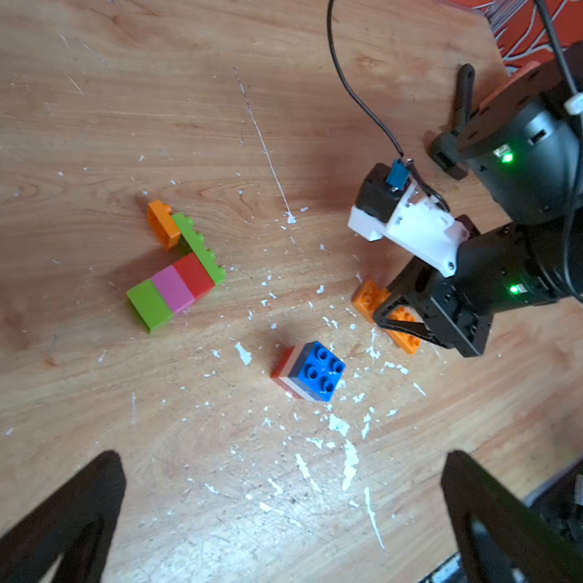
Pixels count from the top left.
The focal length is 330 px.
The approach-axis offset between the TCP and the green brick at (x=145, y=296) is 14.6 centimeters.
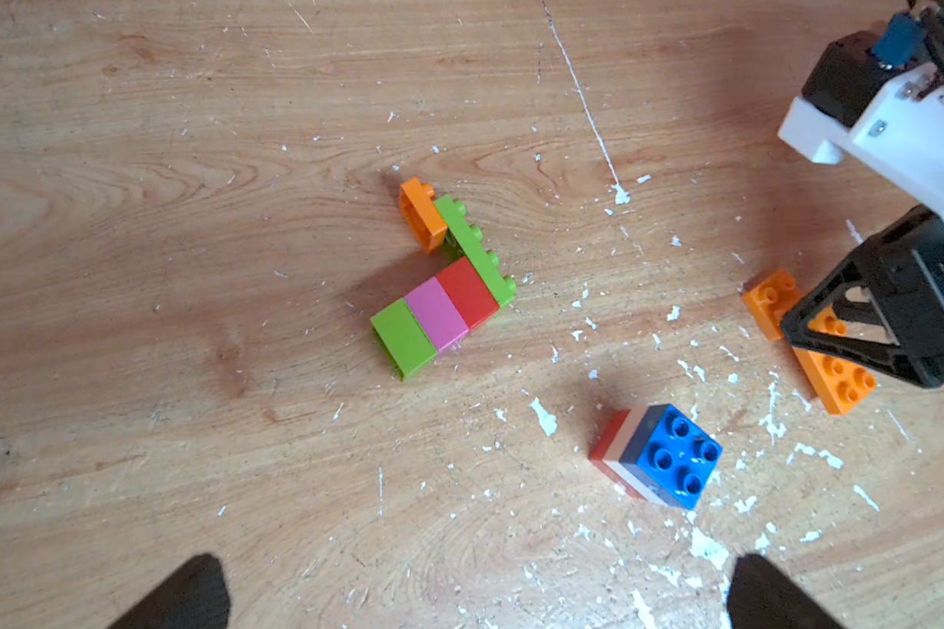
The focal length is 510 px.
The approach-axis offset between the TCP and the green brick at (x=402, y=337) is 15.0 centimeters.
